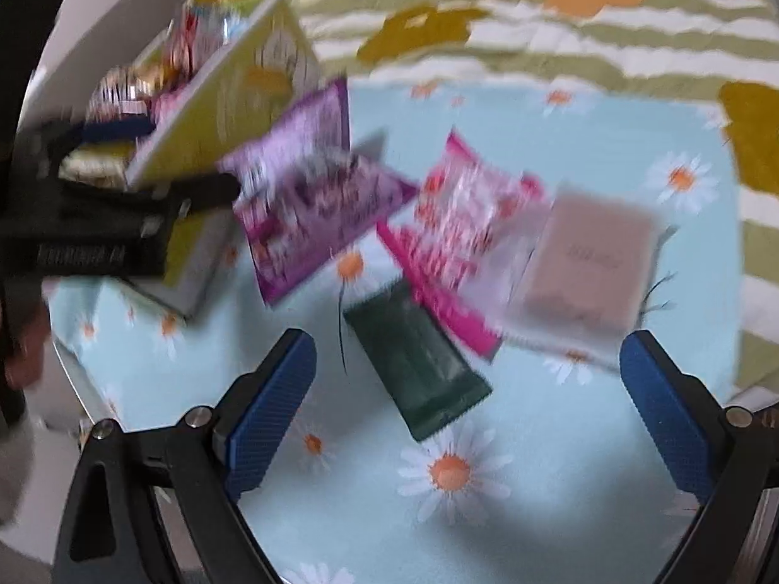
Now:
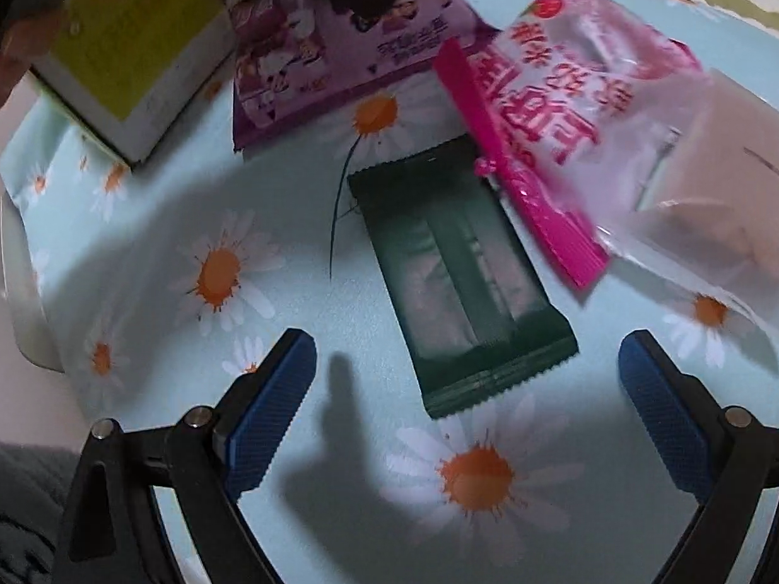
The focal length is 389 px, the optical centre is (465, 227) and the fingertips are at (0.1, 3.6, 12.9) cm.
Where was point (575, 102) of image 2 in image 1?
[457, 251]
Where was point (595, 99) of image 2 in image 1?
[469, 246]
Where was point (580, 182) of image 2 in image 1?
[470, 297]
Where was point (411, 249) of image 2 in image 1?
[387, 350]
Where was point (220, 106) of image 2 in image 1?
[241, 268]
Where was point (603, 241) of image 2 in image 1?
[493, 327]
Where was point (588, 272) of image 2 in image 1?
[488, 347]
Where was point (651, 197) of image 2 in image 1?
[517, 294]
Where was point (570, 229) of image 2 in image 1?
[472, 324]
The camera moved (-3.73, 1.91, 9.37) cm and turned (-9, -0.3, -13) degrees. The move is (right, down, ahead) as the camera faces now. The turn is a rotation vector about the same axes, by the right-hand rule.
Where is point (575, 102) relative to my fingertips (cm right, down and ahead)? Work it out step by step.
Same point in image 1: (457, 251)
Lens distortion: small
With the camera's turn undone = (457, 251) rotated by (9, 0.3, 13) degrees = (461, 188)
Disparity in x = 461 − 575 = -114 px
Pixels from centre = 461 − 465 = -4 px
Depth = (focal length × move right − pixels from centre × move ahead) / disparity = (389 × (-3.73) − (-4) × 9.37) / (-114) = (-1450.97 − (-37.48)) / (-114) = -1413.49 / (-114) = 12.4 cm
Right of the camera ≈ 3.8 cm
Down from the camera ≈ -4.3 cm
From the fingertips = (right, down, depth) − fingertips = (3.8, -4.3, 12.4) − (0.1, 3.6, 12.9) = (3.7, -7.9, -0.5) cm
Between the fingers? no
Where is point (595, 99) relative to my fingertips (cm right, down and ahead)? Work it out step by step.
Same point in image 1: (469, 246)
Lens distortion: too large to triangulate
Depth by eye ≈ 11.8 cm
Right of the camera ≈ 4.3 cm
Down from the camera ≈ -4.2 cm
From the fingertips = (right, down, depth) − fingertips = (4.3, -4.2, 11.8) − (0.1, 3.6, 12.9) = (4.2, -7.8, -1.1) cm
Between the fingers? no
